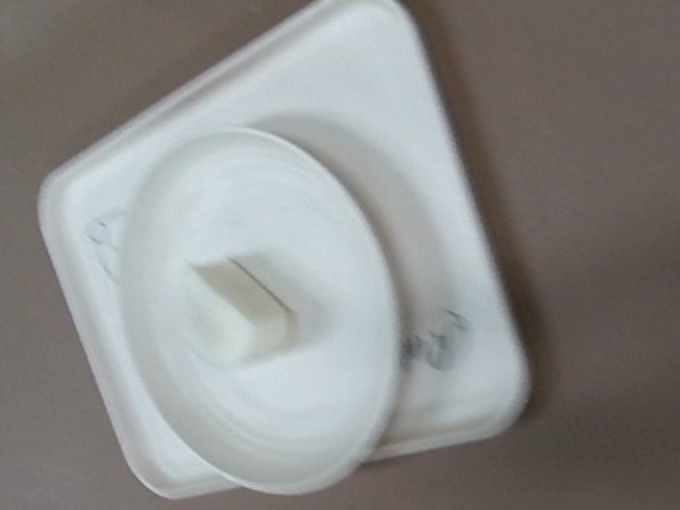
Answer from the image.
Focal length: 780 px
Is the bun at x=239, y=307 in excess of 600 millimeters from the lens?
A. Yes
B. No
B. No
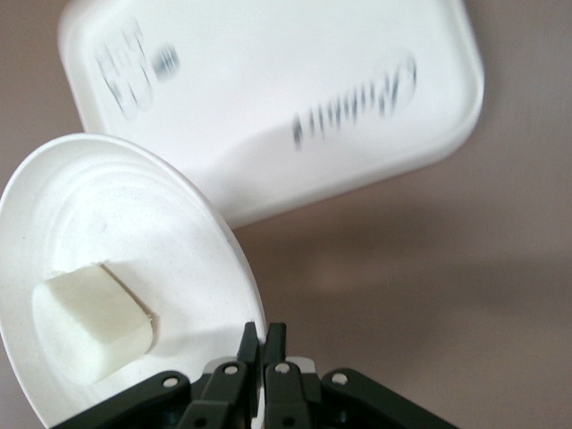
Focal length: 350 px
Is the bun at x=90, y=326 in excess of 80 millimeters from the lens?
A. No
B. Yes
B. Yes
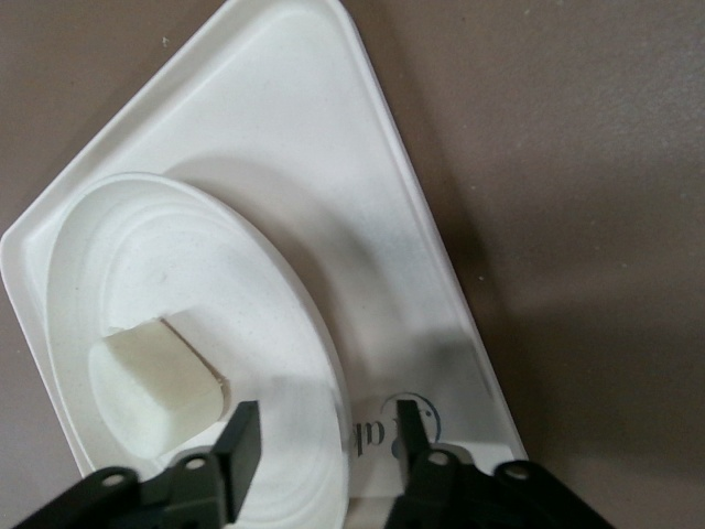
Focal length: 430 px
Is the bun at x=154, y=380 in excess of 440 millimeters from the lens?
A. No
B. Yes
A. No
